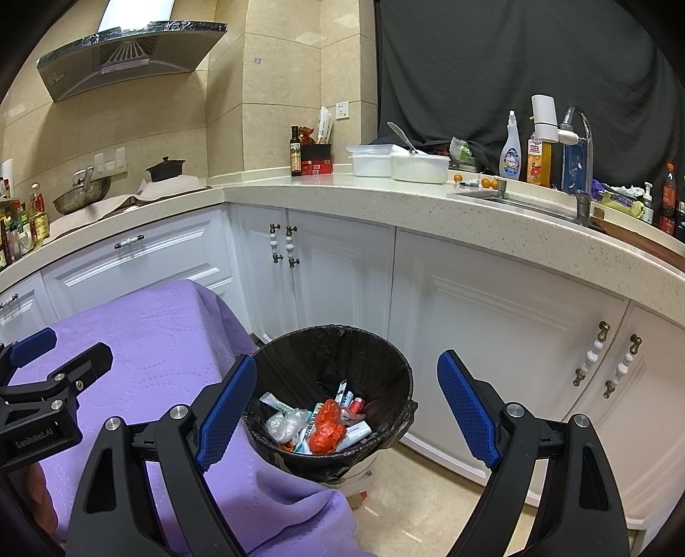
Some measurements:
Question: Estimate how far from the lens the surface at (236, 114) is. Answer in cm.
Answer: 90.3 cm.

Question: What's the length of the vector from the surface at (445, 268) to the surface at (236, 298) (cm)?
Answer: 94.0 cm.

Question: Does the surface at (361, 238) appear deeper in the image than the surface at (206, 284)? (Y/N)
Answer: N.

Question: What's the distance between the surface at (236, 114) and the surface at (206, 284) (cm)?
Answer: 76.4 cm.

